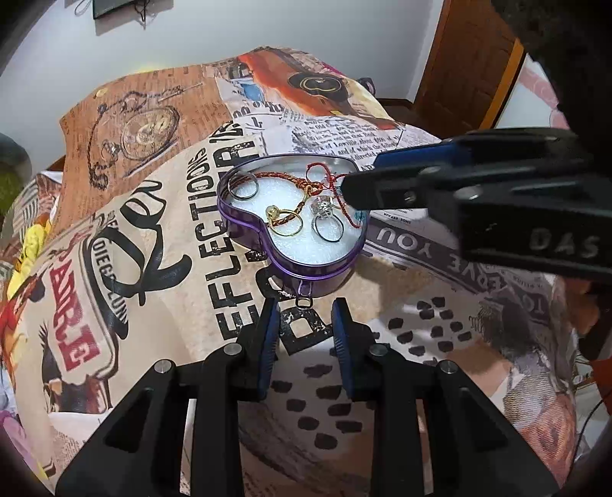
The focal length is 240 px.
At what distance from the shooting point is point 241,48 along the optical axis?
0.91 meters

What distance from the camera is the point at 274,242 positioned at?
132 millimetres

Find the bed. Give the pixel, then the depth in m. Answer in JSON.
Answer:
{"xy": [161, 275], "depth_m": 0.129}

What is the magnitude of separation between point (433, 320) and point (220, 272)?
133mm

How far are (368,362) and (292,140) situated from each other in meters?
0.21

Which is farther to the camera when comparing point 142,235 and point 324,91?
point 324,91

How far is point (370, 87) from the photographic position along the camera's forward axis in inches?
48.96

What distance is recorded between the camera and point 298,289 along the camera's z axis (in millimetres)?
131

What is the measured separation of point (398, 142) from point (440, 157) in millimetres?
170

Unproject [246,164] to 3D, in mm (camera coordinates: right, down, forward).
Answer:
(-44, -60, 161)

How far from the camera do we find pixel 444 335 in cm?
11.9

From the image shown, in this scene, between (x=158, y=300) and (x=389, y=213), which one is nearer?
(x=158, y=300)

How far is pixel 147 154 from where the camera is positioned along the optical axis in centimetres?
32.1

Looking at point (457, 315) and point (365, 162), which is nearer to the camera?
point (457, 315)

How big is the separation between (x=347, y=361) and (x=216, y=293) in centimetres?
8.0

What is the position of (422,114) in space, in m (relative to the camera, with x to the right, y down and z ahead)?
(1.033, -1.180, 1.678)

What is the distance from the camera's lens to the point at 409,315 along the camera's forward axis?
129mm

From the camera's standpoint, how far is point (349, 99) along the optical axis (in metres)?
0.51
